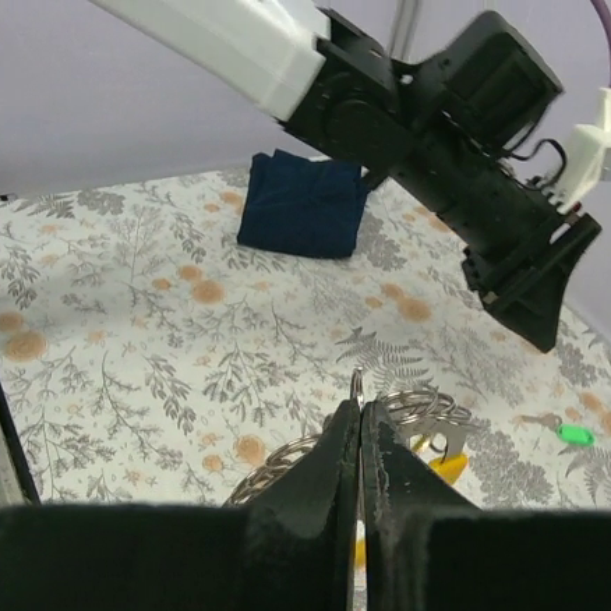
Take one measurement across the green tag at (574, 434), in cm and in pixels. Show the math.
Physical size ≈ 4.9 cm
Edges: (556, 432), (595, 438)
Size in the image = √((595 − 556)² + (438 − 432)²) = 39 px
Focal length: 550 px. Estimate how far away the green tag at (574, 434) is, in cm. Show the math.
Depth = focal length × physical size / size in the image = 550 × 4.9 / 39 = 69.1 cm
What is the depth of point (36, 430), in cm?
49.9
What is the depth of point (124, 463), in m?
0.498
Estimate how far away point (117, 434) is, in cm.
51.5
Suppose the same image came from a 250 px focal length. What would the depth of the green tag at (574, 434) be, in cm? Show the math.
Depth = focal length × physical size / size in the image = 250 × 4.9 / 39 = 31.4 cm
